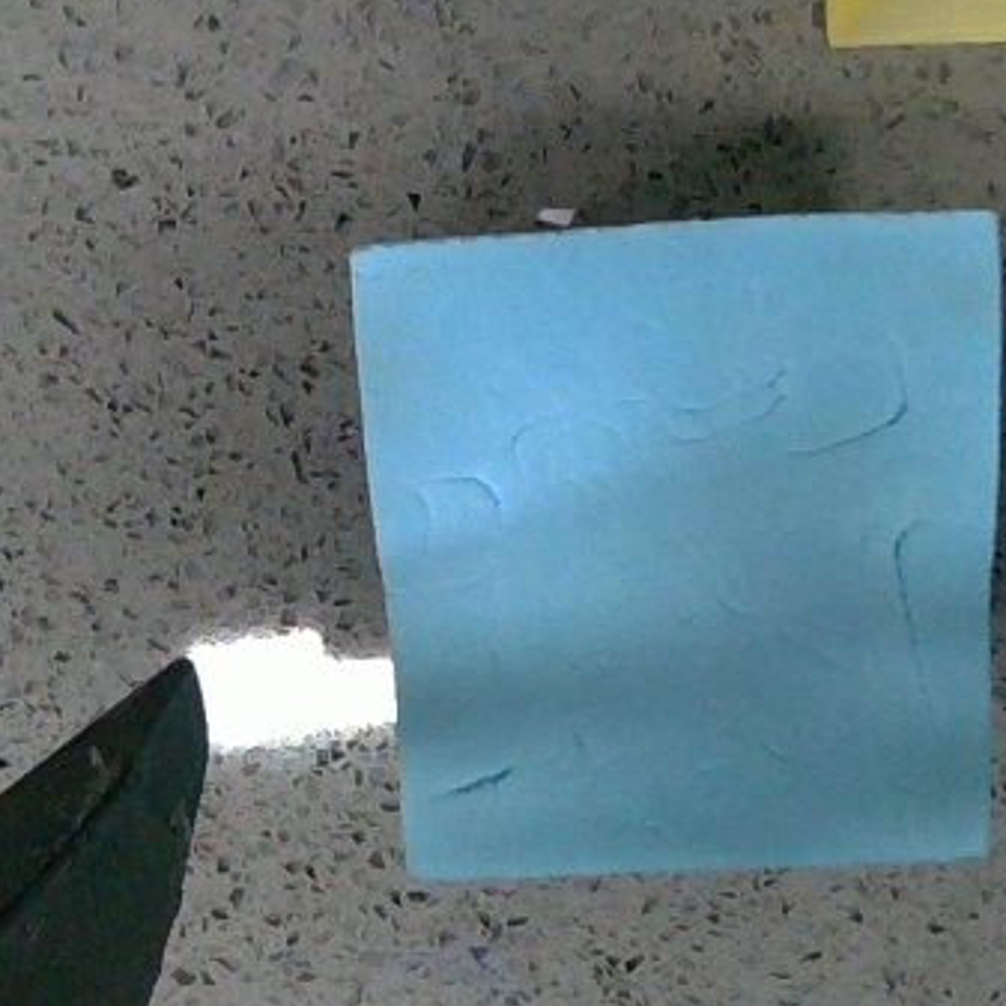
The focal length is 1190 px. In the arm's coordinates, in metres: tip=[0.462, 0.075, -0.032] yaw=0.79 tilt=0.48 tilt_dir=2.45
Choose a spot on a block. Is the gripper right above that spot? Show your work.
Block: pixel (682, 458)
Going straight down, the gripper lands at: (664, 671)
Error right in the picture ≈ 0.001 m
Error up in the picture ≈ 0.019 m
Picture right, in the arm's axes = (cos(yaw), sin(yaw)) = (cos(0.79), sin(0.79)) = (0.704, 0.710)
Picture up, in the arm's axes = (-sin(yaw), cos(yaw)) = (-0.710, 0.704)
Move = error right × picture right + error up × picture up = 0.001 × (0.704, 0.710) + 0.019 × (-0.710, 0.704) = (-0.013, 0.014) m
New position = tip + move = (0.462, 0.075) + (-0.013, 0.014) = (0.449, 0.089) m
Length of the move = √((-0.013)² + 0.014²) = 0.019 m
Lined up (within 0.02 m)? 0.019 < 0.02, so yes
